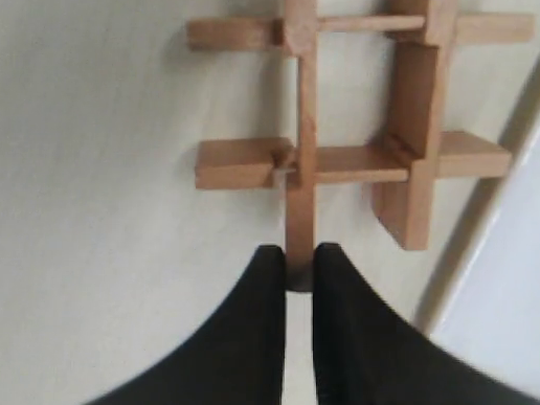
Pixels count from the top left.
Which one is closer to the lens, the spot at (209, 354) or the spot at (112, 132), in this image?

That's the spot at (209, 354).

How far off is the spot at (254, 70) from whoever took this picture?

I'd say 13.3 cm.

Find out if the spot at (69, 124) is farther than 20 cm from the camera

no

From the camera, how far is the spot at (47, 163)?

It's about 13.9 cm away.

What's the distance from my viewpoint to the spot at (475, 21)?

It's 11.6 cm away.

In this photo, does the spot at (536, 97) lie less than 20 cm from the point the shot was taken from?

yes

Roughly how far is the spot at (254, 70) from the spot at (475, 21) in the actual scene?

Estimated: 5.5 cm.

